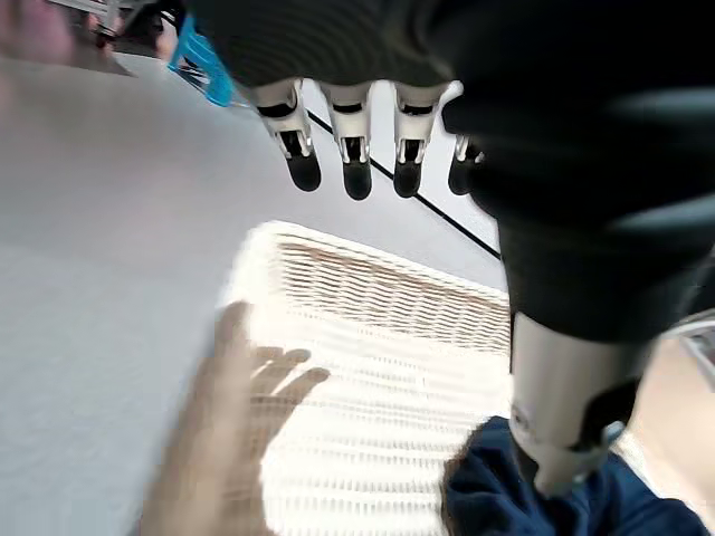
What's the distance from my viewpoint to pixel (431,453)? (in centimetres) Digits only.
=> 27.7
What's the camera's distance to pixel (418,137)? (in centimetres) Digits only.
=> 15.8
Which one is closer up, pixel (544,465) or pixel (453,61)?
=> pixel (453,61)
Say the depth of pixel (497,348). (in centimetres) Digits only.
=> 39.6
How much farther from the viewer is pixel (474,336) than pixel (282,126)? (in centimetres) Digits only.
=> 24.5
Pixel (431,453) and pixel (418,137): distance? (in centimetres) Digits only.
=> 23.4
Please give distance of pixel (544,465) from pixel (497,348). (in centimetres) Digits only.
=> 33.3
